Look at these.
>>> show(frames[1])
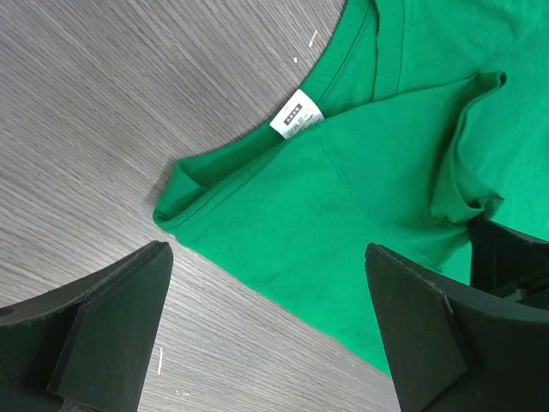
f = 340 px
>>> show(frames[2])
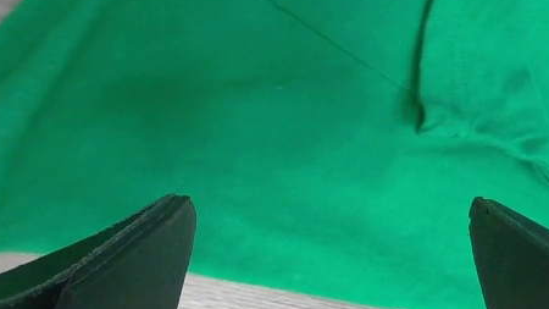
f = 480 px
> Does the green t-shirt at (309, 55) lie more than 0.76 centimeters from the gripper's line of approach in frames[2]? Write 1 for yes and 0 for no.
1
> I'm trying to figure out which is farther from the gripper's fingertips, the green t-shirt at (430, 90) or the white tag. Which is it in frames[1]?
The green t-shirt
